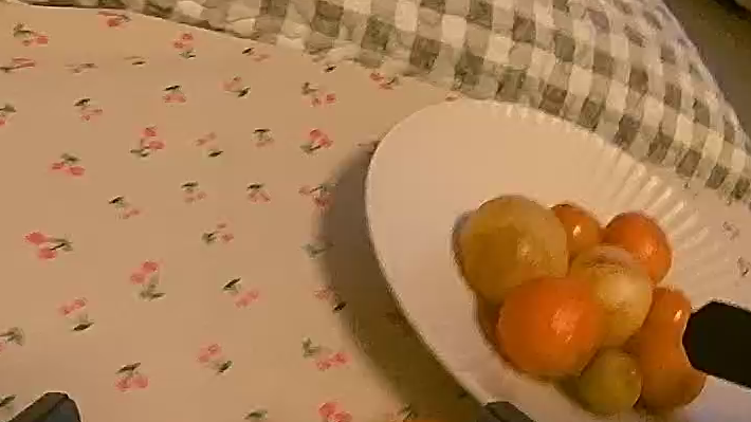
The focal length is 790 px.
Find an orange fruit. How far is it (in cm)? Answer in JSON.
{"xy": [551, 325], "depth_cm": 28.0}
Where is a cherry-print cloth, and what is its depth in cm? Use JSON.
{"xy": [11, 200], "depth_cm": 30.4}
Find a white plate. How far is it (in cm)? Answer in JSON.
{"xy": [451, 158], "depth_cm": 35.7}
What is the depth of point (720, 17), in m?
2.006
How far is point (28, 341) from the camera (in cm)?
26.4
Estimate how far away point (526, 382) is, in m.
0.291
